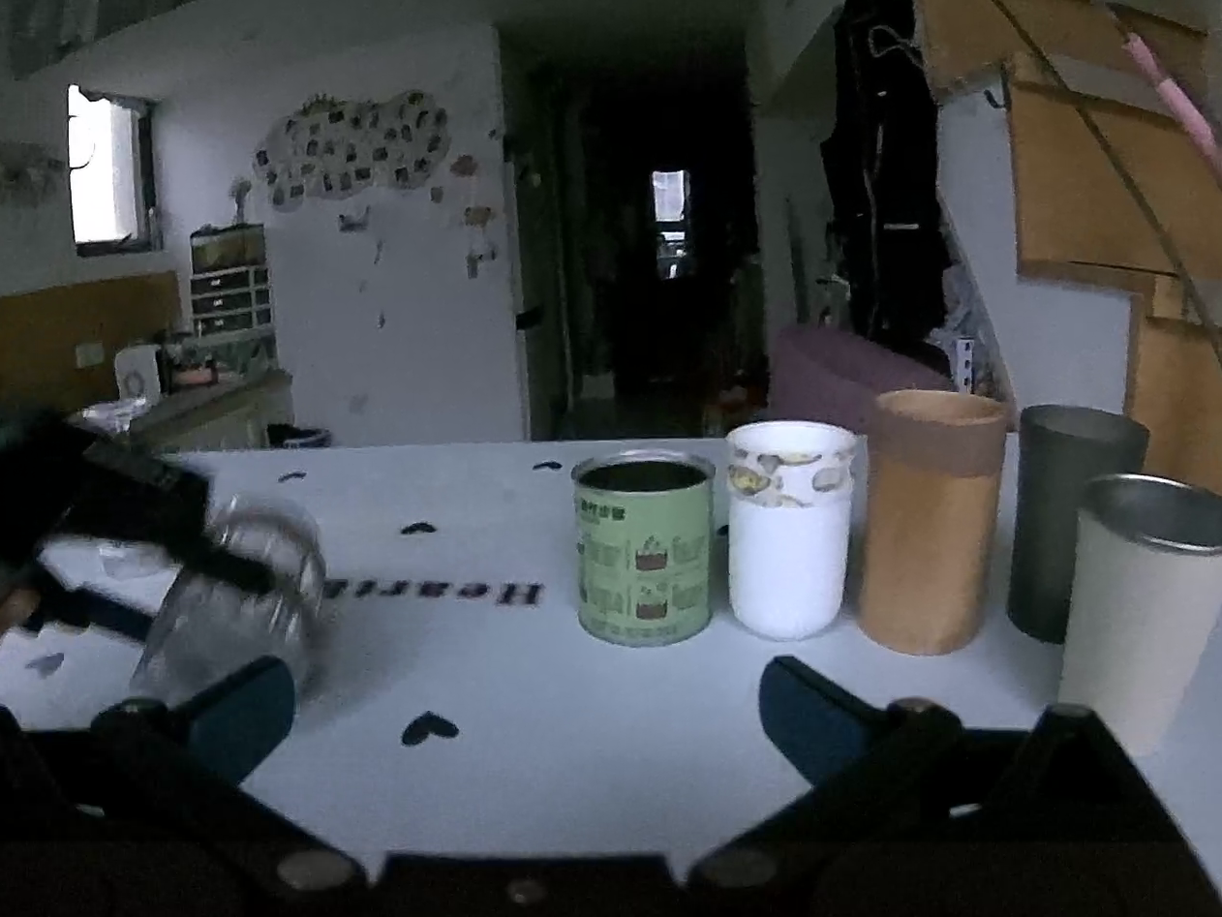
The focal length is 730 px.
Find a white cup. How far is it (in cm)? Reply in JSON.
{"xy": [789, 525], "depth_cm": 30.6}
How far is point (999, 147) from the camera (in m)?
0.62
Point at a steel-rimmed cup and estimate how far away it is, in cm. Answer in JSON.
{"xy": [1147, 597], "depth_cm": 18.1}
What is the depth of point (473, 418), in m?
2.95
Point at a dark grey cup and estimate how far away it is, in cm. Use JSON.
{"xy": [1064, 520], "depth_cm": 27.3}
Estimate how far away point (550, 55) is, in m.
2.94
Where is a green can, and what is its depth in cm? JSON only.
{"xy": [644, 549], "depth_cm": 32.9}
